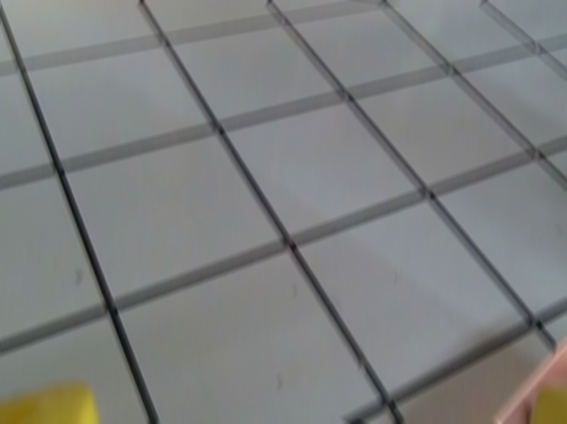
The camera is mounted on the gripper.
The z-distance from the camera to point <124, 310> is 277 mm.
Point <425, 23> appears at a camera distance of 477 mm.
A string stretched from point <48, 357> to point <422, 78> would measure 321 mm.
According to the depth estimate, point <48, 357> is 258 mm from the camera.
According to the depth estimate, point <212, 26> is 434 mm from the camera.
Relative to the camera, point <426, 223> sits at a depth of 335 mm.
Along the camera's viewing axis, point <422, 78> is 426 mm out.
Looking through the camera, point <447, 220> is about 338 mm away.
